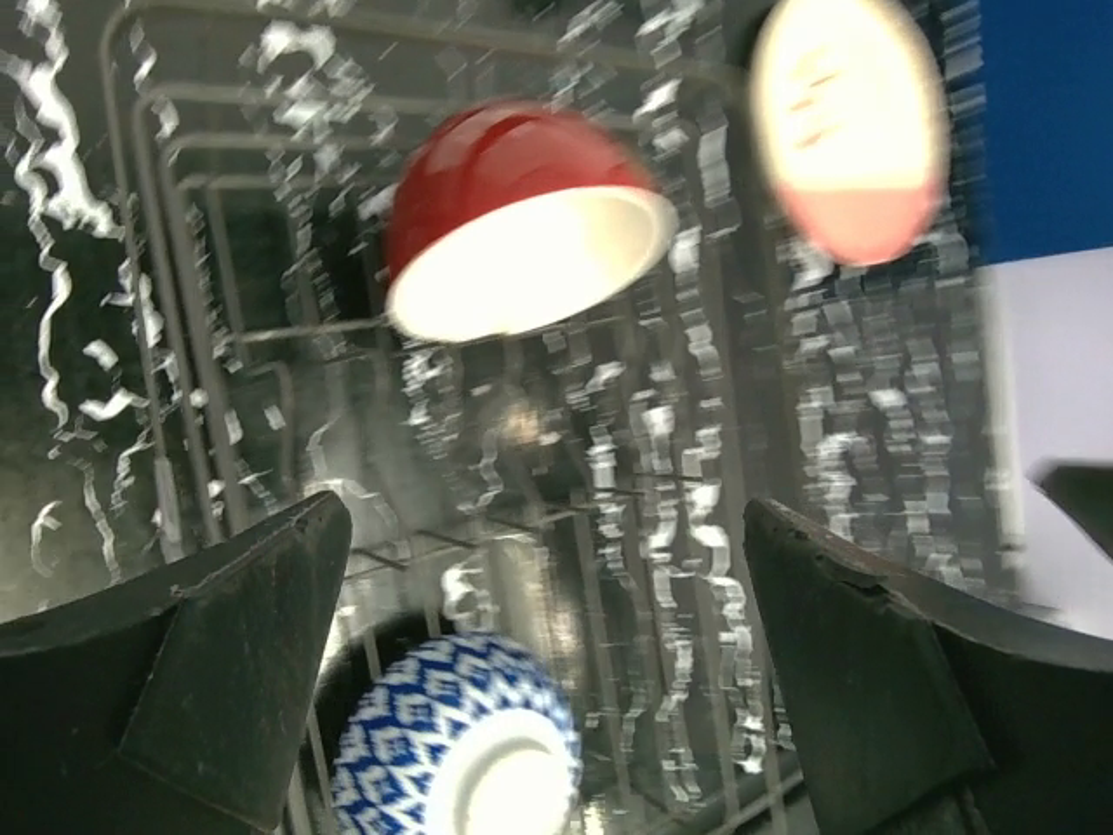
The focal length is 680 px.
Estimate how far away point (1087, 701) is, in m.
0.055
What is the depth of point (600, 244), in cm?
28.1
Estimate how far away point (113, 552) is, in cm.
26.7
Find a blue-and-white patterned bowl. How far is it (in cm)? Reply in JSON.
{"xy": [461, 740], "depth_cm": 27.0}
